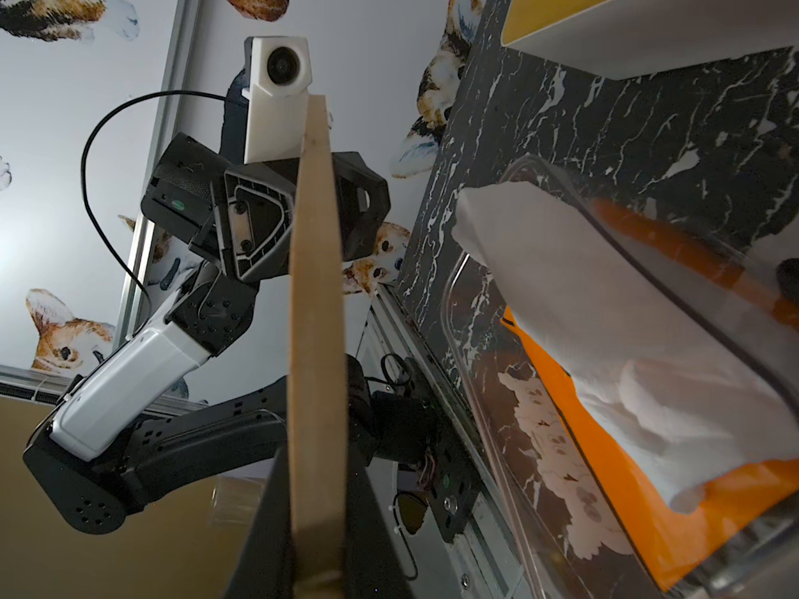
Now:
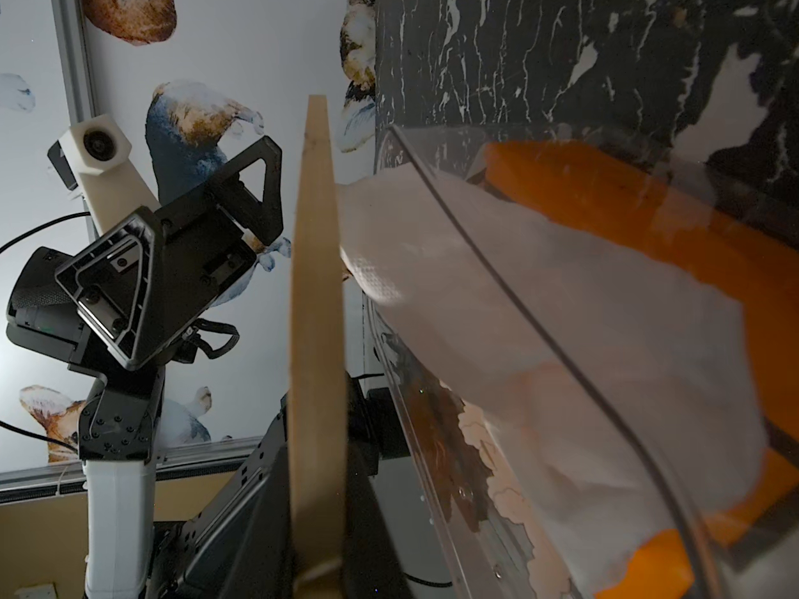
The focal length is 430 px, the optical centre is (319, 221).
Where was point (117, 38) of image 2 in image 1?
[230, 4]
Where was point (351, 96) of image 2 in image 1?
[416, 129]
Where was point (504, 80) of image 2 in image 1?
[596, 157]
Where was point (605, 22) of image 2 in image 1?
[714, 137]
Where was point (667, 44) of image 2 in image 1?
[766, 168]
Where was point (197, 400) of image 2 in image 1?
hidden
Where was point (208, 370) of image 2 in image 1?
hidden
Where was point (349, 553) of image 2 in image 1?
on the gripper
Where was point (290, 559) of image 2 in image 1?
on the gripper
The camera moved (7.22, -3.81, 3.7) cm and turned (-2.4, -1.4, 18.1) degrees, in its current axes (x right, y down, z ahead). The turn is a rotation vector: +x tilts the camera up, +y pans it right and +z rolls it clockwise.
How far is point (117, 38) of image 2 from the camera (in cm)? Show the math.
Match in image 1: (230, 4)
Lens distortion: small, but non-square pixels can throw off triangulation
Estimated depth ~ 60.3 cm
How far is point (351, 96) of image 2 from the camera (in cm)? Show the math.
Match in image 1: (416, 129)
Lens distortion: small, but non-square pixels can throw off triangulation
Estimated depth ~ 66.6 cm
